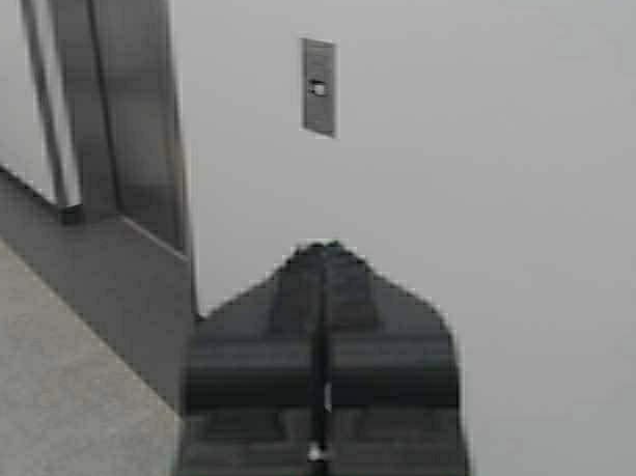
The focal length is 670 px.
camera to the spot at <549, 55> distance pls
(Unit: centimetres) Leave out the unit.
102.0
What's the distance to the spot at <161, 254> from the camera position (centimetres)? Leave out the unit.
279.9
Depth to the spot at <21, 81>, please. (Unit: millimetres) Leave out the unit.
2973
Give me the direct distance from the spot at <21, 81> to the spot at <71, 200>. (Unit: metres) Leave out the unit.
0.558
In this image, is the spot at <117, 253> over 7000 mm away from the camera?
no
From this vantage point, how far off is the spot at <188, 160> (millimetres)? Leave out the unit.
1982
